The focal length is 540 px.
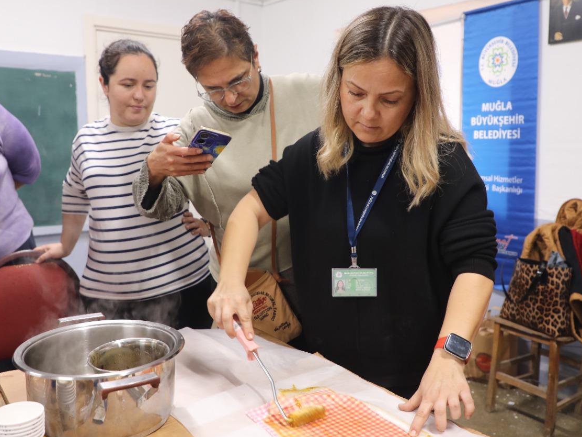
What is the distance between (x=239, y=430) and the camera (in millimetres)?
1091

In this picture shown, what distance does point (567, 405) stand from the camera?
3.26 m

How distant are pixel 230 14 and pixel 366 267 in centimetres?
97

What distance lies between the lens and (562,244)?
3.11 metres

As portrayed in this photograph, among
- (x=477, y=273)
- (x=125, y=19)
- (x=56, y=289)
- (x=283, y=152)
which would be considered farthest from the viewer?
(x=125, y=19)

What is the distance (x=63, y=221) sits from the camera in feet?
7.89

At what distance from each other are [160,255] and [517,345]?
8.74 feet

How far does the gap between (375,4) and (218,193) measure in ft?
10.4

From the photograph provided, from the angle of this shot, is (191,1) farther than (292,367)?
Yes

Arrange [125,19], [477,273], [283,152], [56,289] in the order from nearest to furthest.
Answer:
1. [477,273]
2. [283,152]
3. [56,289]
4. [125,19]

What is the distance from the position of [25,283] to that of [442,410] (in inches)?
64.0

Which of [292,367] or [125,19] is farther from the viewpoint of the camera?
[125,19]

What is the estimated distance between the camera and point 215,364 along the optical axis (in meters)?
1.40

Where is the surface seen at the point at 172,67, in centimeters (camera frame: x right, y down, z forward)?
(-112, -143, 513)

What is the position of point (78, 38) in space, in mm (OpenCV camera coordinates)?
(-1771, -1500, 4554)

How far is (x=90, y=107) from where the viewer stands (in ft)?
15.3

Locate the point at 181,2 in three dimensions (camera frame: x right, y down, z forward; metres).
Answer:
(-1.02, -2.02, 5.07)

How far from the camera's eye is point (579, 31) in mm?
3119

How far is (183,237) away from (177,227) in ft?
0.16

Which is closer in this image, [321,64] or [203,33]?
[203,33]

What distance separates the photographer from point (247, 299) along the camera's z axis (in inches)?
52.4

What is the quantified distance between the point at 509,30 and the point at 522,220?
124cm

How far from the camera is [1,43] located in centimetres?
421
